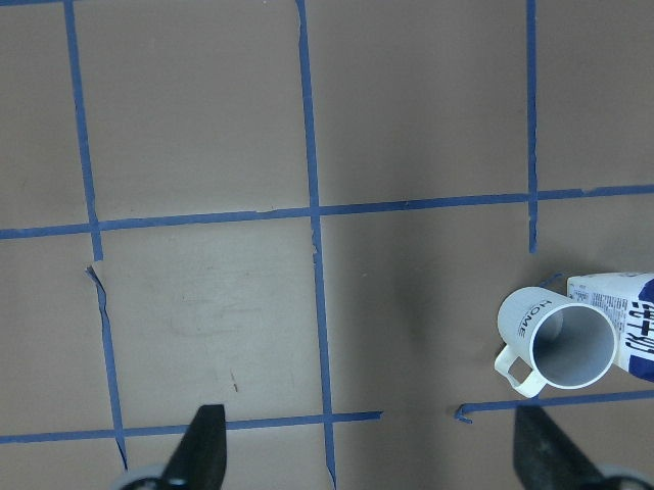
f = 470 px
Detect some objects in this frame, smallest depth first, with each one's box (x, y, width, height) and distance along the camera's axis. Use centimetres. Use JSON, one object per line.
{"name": "blue and white box", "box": [567, 273, 87, 109], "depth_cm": 44.0}
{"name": "white mug", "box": [495, 287, 122, 110], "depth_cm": 50.8}

